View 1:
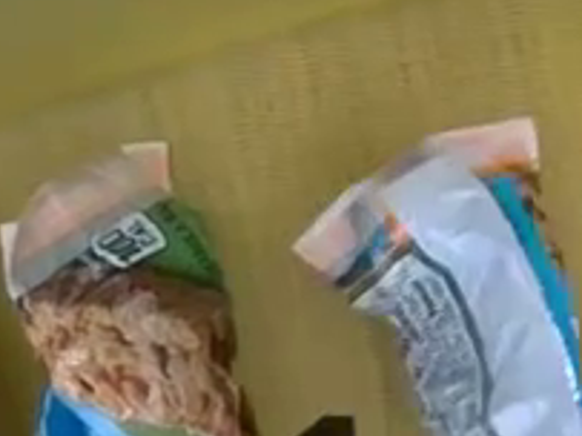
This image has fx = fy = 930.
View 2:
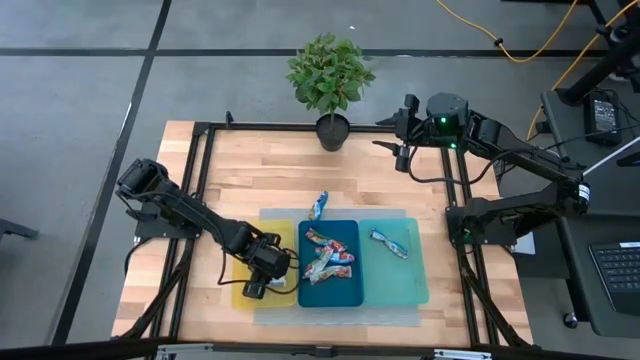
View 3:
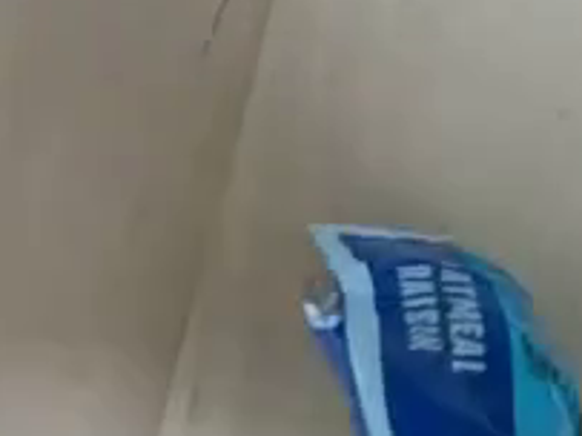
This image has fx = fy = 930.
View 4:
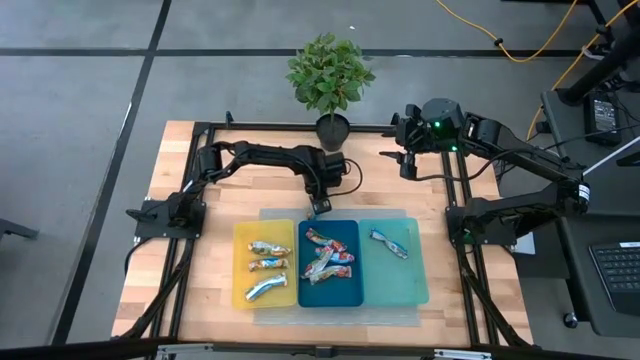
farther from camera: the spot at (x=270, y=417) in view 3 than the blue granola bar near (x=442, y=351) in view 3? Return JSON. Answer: {"estimate": true}
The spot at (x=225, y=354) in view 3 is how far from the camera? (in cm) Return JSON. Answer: {"estimate_cm": 11.9}
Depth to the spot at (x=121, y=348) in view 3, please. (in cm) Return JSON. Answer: {"estimate_cm": 11.9}
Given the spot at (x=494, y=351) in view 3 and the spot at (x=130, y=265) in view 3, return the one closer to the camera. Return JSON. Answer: {"estimate": "spot at (x=494, y=351) in view 3"}
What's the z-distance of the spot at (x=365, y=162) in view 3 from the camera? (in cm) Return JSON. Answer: {"estimate_cm": 11.7}
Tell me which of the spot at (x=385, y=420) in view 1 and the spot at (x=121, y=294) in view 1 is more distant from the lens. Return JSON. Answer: {"estimate": "spot at (x=385, y=420) in view 1"}
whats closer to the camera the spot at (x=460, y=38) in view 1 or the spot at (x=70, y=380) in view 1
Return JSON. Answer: {"estimate": "spot at (x=70, y=380) in view 1"}
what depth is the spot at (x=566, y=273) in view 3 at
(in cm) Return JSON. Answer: {"estimate_cm": 11.8}
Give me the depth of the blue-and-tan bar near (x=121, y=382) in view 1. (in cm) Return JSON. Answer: {"estimate_cm": 14.3}
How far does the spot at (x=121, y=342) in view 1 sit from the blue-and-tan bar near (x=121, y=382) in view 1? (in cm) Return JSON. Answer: {"estimate_cm": 0.6}
